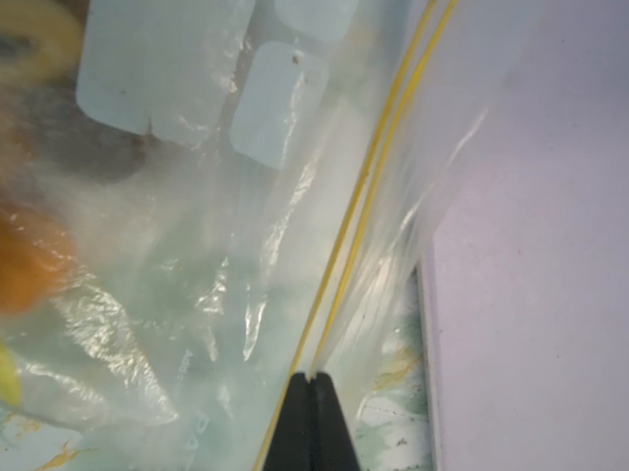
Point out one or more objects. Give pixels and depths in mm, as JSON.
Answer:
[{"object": "bag", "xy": [208, 237], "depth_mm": 129}]

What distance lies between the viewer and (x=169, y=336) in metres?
0.144

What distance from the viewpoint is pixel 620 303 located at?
0.539ft

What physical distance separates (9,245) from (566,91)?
17.8 centimetres

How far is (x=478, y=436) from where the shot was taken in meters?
0.188

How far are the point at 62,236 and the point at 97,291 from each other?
2.1 centimetres

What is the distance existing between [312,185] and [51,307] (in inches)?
3.67

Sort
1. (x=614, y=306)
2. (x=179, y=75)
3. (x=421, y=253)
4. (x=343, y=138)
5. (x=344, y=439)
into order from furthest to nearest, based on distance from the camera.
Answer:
(x=614, y=306) → (x=421, y=253) → (x=343, y=138) → (x=179, y=75) → (x=344, y=439)

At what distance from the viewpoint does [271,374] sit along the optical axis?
6.19 inches

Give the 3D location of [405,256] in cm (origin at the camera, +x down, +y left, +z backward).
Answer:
(0.6, -3.2, -14.2)

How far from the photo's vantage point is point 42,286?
0.412 ft

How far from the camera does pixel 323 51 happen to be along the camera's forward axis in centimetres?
10.7

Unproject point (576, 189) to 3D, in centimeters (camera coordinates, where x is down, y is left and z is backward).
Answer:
(-1.6, -9.1, -13.9)

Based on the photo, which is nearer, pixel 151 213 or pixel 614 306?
pixel 151 213

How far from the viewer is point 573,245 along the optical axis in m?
0.149

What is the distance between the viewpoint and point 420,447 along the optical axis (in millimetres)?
187

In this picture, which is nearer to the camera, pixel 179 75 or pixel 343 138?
pixel 179 75

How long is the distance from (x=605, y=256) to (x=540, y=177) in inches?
1.74
